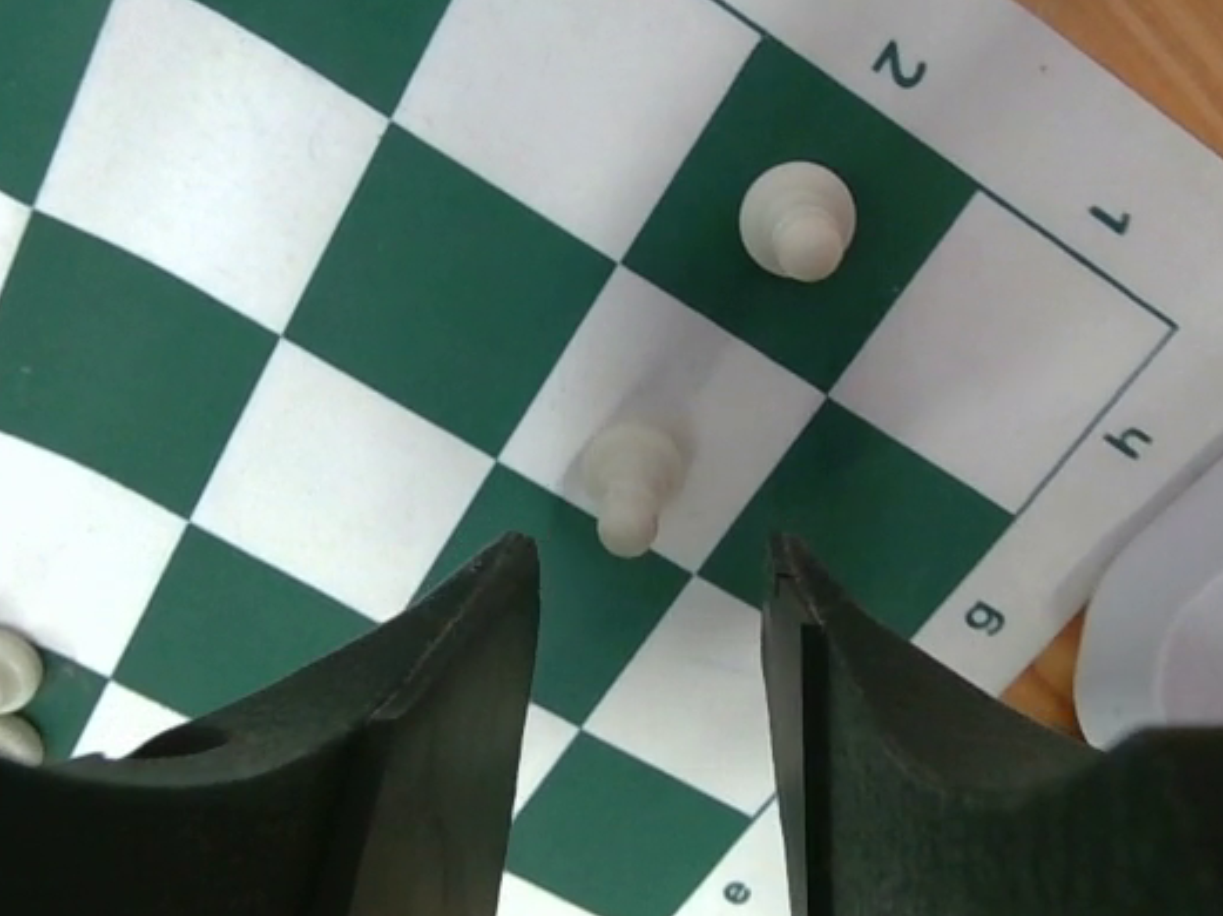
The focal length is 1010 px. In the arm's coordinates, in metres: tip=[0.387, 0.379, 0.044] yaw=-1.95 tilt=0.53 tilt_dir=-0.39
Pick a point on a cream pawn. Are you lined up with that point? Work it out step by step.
Cream pawn: pixel (634, 482)
Where the gripper would land: (649, 533)
Offset right in the image ≈ -0.002 m
Offset up in the image ≈ 0.008 m
Image right, in the arm's axes = (cos(yaw), sin(yaw)) = (cos(-1.95), sin(-1.95)) = (-0.370, -0.929)
Image up, in the arm's axes = (-sin(yaw), cos(yaw)) = (0.929, -0.370)
Move = offset right × image right + offset up × image up = -0.002 × (-0.370, -0.929) + 0.008 × (0.929, -0.370) = (0.008, -0.001) m
Goal = tip + move = (0.387, 0.379) + (0.008, -0.001) = (0.395, 0.378) m
Length of the move = √(0.008² + (-0.001)²) = 0.008 m
Lined up (within 0.02 m)? 0.008 < 0.02, so yes
